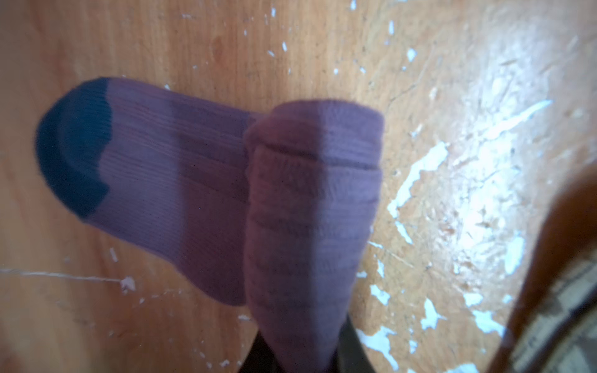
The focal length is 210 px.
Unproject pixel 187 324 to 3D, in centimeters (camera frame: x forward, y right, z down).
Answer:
(13.6, -7.5, 8.8)

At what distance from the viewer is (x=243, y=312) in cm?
12.1

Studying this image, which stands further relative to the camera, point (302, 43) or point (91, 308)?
point (91, 308)

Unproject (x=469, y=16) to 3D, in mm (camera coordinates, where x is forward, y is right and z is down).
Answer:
(68, 54, -50)

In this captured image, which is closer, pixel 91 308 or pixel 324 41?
pixel 324 41

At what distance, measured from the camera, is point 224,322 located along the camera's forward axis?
0.416 ft

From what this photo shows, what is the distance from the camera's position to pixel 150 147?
0.102 metres

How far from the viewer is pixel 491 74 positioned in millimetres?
70

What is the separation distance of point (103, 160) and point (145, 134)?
27mm

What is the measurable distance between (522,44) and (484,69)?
0.44 inches

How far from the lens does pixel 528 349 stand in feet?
0.262

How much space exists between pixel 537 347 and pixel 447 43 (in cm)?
10.9

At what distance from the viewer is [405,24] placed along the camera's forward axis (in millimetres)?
73

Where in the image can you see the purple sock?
(310, 210)

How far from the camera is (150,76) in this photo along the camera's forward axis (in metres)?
0.104

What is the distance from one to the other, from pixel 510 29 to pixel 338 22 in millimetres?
55

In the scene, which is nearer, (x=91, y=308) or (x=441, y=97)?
(x=441, y=97)

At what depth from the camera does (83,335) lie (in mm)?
172
